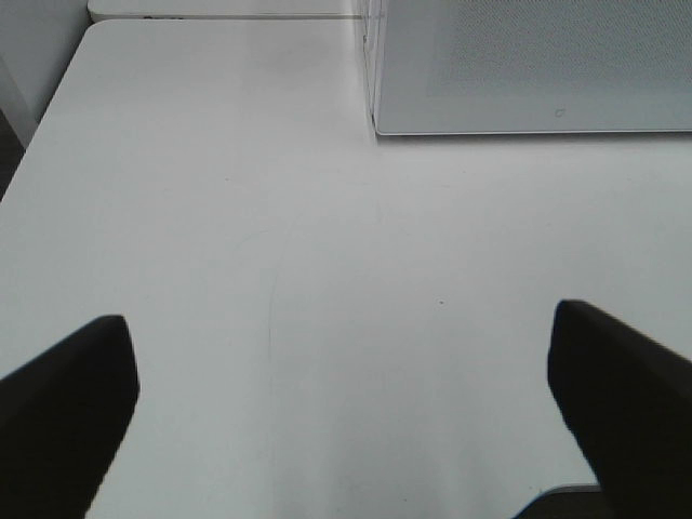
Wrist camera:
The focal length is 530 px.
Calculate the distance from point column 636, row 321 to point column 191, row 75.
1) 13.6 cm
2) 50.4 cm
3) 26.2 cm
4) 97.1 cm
2
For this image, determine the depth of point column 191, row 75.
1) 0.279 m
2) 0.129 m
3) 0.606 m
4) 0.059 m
3
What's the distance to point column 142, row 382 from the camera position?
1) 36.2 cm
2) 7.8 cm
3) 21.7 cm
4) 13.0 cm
1
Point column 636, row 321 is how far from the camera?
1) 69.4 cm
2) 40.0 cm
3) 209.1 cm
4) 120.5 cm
2
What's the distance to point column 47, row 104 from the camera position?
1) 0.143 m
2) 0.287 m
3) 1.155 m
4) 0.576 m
4
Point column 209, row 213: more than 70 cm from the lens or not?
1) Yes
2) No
2
